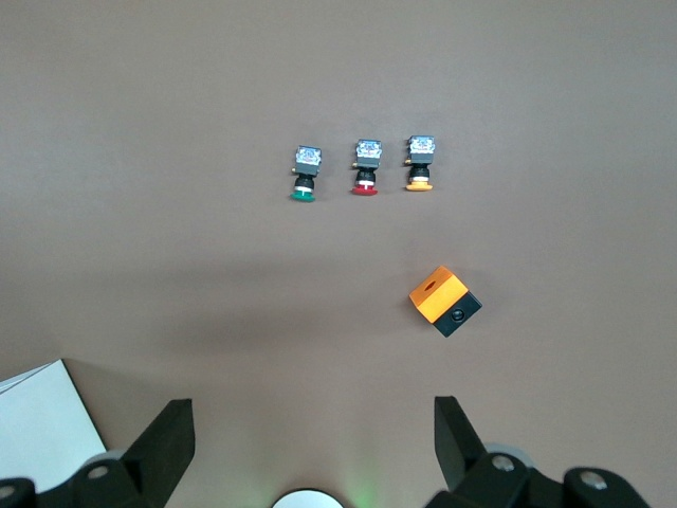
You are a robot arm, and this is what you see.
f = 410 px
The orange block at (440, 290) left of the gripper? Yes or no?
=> no
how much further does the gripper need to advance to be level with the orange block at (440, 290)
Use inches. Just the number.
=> 16.4
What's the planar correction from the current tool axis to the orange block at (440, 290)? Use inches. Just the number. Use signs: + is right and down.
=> 6.2, 1.5
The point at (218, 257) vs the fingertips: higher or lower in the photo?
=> higher
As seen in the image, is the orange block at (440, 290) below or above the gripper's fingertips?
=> above
